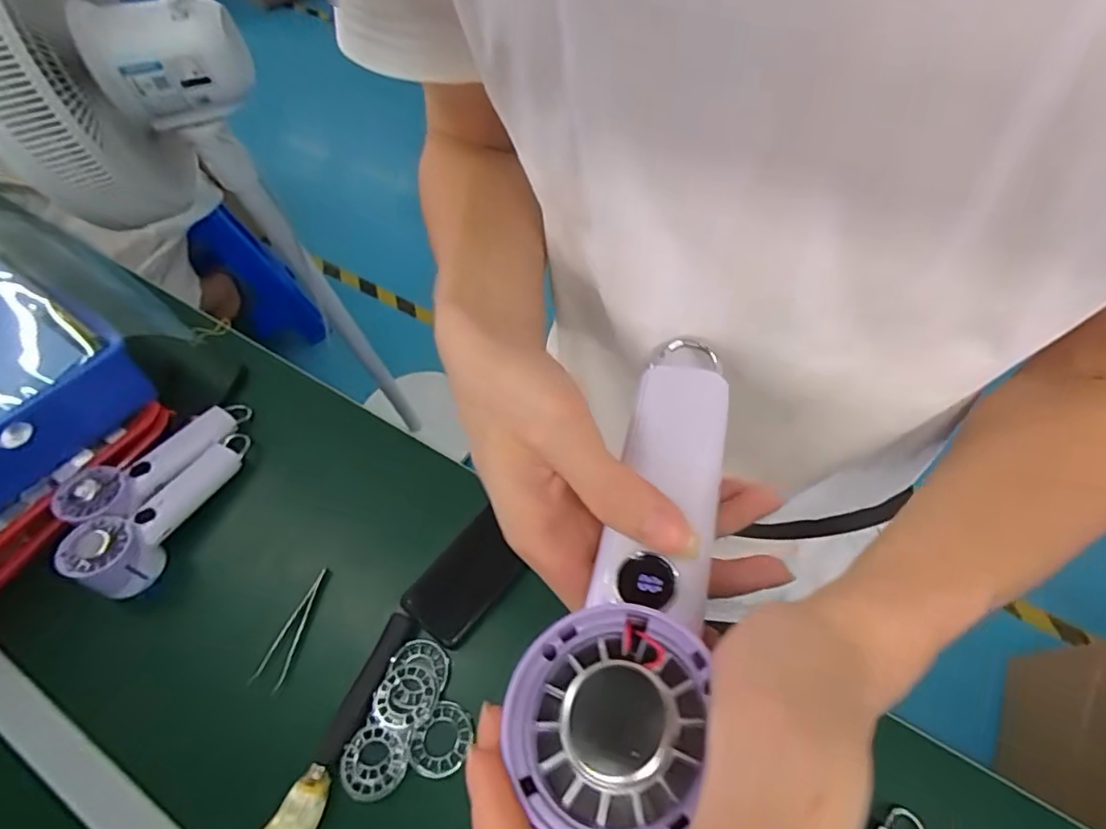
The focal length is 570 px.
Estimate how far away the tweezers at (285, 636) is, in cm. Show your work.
Edges: (324, 567), (257, 678)
Real size parallel to the image plane ≈ 13.0 cm
Apparent size = sqrt((324 - 257)^2 + (678 - 567)^2) = 130 px
Distance = focal length * real size / apparent size = 570 * 13.0 / 130 = 57.0 cm
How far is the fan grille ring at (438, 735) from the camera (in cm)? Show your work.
Edges: (441, 700), (441, 779)
Real size parallel to the image plane ≈ 7.2 cm
Apparent size = 779 - 700 = 79 px
Distance = focal length * real size / apparent size = 570 * 7.2 / 79 = 51.9 cm
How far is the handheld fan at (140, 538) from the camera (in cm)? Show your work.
Edges: (54, 568), (249, 449)
Real size parallel to the image plane ≈ 25.2 cm
Apparent size = sqrt((249 - 54)^2 + (568 - 449)^2) = 228 px
Distance = focal length * real size / apparent size = 570 * 25.2 / 228 = 63.0 cm
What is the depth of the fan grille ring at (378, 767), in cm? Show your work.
Edges: (370, 721), (370, 803)
Real size parallel to the image plane ≈ 7.3 cm
Apparent size = 803 - 721 = 82 px
Distance = focal length * real size / apparent size = 570 * 7.3 / 82 = 50.7 cm
